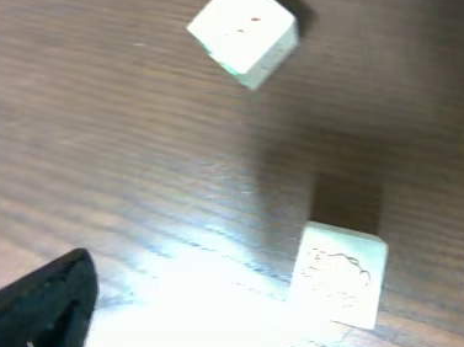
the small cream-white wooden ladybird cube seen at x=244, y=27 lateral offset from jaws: 1.3 cm left
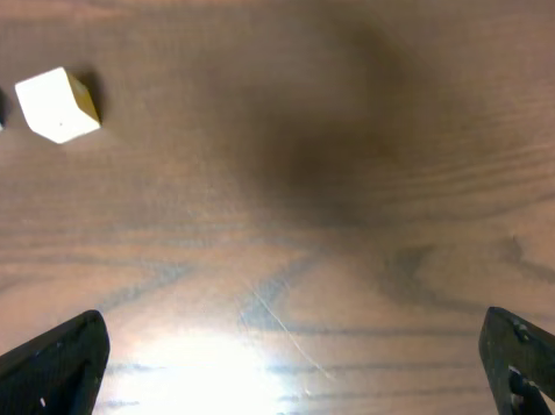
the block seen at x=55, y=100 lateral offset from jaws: 13.8 cm left
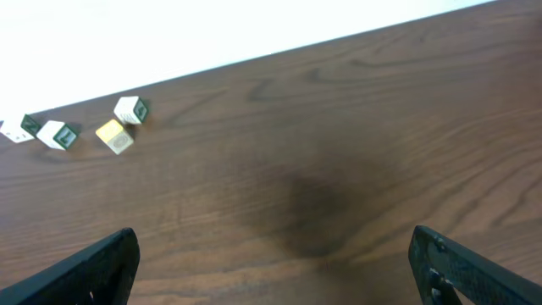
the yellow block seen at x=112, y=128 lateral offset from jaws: 21.4 cm left
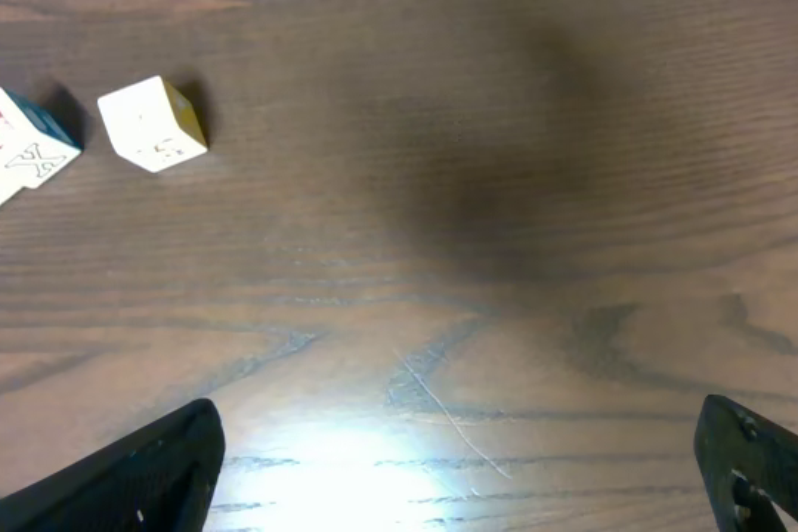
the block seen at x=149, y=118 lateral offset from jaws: 13.9 cm left
